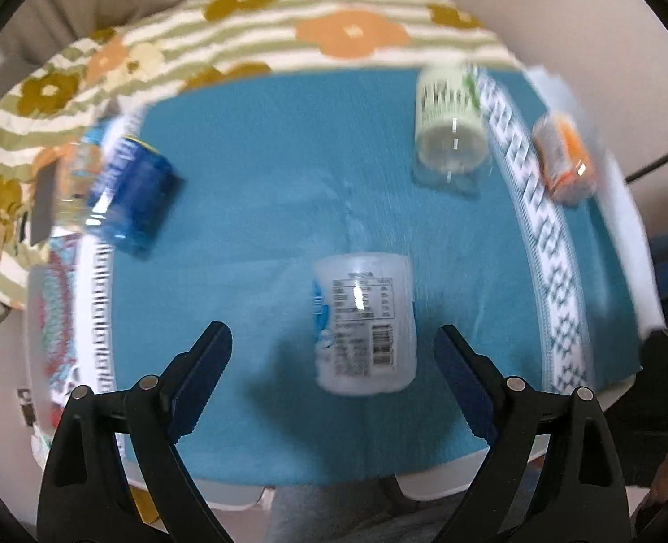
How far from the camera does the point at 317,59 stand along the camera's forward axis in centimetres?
49.3

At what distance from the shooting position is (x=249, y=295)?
20.6 centimetres

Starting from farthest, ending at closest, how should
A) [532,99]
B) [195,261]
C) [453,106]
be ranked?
[532,99] → [195,261] → [453,106]

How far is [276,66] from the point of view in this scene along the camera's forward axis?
1.603ft

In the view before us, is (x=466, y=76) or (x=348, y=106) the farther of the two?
(x=348, y=106)

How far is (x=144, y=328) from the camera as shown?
0.652ft

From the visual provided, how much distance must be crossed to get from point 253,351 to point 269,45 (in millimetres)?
698

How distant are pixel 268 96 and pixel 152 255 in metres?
0.200

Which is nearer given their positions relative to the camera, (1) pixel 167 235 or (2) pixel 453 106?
(2) pixel 453 106

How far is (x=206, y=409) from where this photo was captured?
18.6 cm

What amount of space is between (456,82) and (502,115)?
0.397ft

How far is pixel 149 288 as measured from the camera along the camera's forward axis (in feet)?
0.675

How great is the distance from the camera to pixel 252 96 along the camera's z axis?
0.810 feet

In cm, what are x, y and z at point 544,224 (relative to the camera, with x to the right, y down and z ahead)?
(21.3, -4.4, 21.8)

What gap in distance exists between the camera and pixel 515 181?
227 millimetres

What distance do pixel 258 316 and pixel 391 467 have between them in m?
0.161

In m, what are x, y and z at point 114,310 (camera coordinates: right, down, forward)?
(-0.208, 0.041, 0.201)

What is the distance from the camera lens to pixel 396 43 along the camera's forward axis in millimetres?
504

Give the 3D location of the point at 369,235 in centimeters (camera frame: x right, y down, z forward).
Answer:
(2.8, -2.8, 21.5)

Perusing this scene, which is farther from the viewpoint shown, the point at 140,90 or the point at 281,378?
the point at 140,90

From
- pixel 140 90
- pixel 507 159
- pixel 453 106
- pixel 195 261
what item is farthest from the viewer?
pixel 140 90

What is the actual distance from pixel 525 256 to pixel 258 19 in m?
0.872

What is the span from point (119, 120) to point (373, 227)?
363mm
